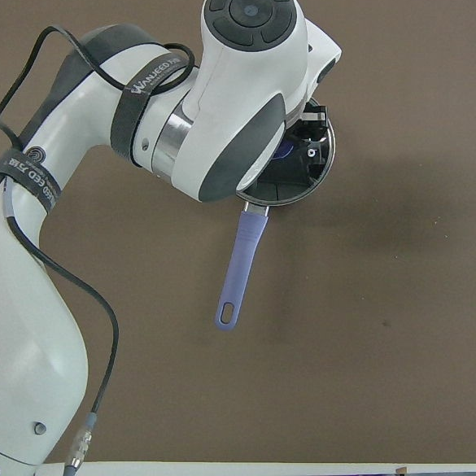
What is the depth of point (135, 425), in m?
0.817
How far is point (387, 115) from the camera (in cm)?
87.3
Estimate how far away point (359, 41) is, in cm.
88.1
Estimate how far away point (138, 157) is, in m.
0.454
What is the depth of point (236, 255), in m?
0.752
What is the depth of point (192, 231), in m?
0.851
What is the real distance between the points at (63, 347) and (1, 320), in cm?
4.3
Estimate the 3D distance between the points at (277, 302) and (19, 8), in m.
0.616
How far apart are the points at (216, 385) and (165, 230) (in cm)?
24.1
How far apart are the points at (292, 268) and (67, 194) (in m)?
0.362
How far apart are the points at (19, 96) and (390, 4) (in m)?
0.602
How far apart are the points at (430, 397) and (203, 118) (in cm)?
60.7
